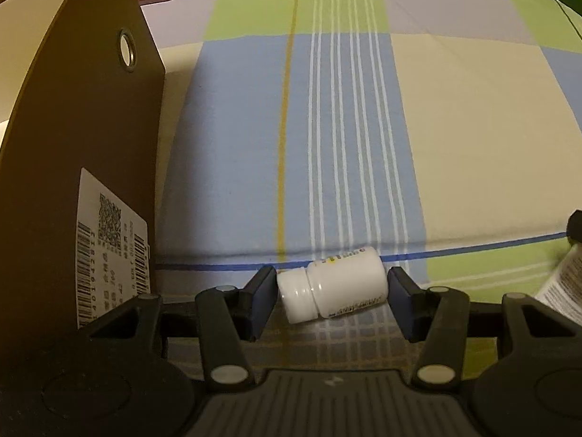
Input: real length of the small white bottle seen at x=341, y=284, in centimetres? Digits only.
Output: 4
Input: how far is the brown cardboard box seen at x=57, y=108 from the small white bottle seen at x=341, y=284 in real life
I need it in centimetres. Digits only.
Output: 12
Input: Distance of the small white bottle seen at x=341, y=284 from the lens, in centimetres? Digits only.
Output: 13
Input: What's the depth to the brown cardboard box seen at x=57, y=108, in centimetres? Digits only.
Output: 9
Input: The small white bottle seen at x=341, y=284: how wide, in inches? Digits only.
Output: 1
